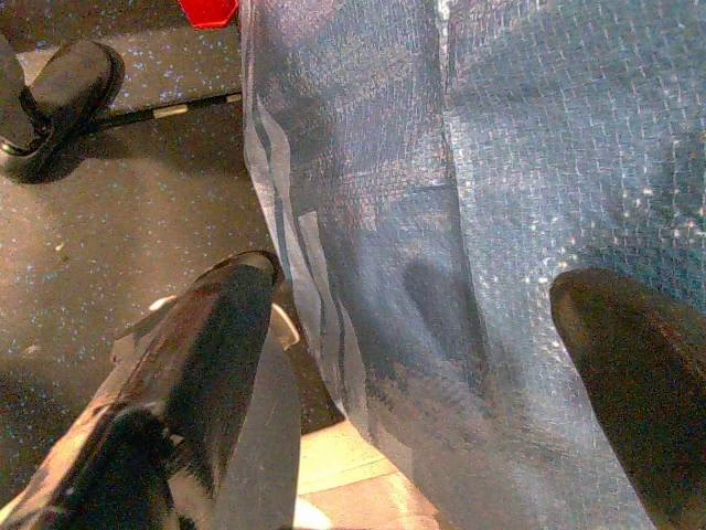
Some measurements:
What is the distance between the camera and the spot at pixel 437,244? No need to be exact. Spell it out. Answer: fifteen centimetres
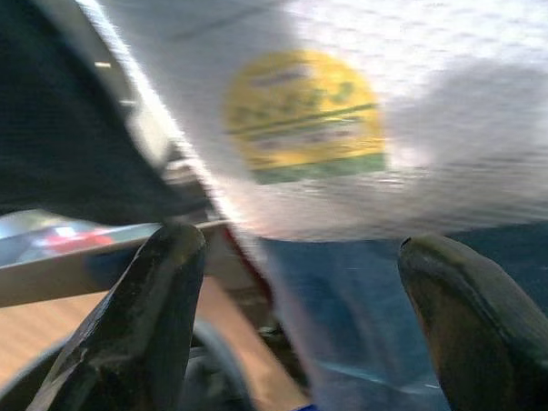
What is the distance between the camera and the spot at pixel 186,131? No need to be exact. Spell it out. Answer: twenty-one centimetres
